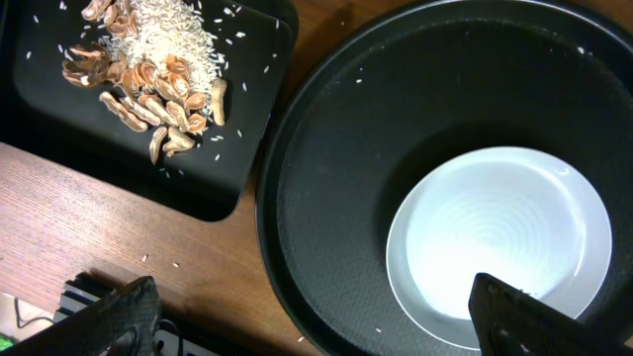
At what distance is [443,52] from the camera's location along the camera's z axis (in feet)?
0.876

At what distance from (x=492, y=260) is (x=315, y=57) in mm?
245

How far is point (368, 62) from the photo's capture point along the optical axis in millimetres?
271

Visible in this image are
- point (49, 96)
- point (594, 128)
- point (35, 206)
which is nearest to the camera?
point (594, 128)

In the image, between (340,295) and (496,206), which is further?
(340,295)

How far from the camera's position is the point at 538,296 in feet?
0.986

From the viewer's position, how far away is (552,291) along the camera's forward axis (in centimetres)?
29.8

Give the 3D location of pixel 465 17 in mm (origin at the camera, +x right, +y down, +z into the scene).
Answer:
(120, -132, 259)

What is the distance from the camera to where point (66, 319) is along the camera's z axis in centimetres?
6.7

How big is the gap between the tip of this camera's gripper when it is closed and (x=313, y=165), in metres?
0.202

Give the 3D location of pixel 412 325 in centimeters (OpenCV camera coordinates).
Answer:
(9.4, 14.5, 31.5)

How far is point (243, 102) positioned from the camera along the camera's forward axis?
28.7 centimetres

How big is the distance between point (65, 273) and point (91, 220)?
6.9 centimetres

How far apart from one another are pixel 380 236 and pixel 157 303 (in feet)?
0.766

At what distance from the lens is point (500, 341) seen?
0.082 m

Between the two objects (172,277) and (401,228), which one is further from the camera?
(172,277)

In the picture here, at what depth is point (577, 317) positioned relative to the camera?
30.2 cm

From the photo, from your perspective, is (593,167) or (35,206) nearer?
(593,167)

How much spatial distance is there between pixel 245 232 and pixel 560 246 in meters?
0.292

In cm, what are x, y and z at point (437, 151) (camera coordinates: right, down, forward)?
(10.6, -2.4, 28.3)

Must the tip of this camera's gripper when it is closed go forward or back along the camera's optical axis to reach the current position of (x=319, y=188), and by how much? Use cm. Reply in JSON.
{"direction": "forward", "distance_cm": 20.0}

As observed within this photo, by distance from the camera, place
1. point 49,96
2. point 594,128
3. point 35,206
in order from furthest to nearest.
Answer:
1. point 35,206
2. point 49,96
3. point 594,128

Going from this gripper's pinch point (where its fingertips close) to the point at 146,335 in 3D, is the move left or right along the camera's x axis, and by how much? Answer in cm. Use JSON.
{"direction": "left", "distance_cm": 4.6}

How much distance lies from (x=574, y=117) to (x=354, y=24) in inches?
7.96

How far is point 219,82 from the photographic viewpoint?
279 millimetres

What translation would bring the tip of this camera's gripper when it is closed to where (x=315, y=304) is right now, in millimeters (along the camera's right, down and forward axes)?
(-2, 90, 222)

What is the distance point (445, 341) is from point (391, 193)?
15.5cm
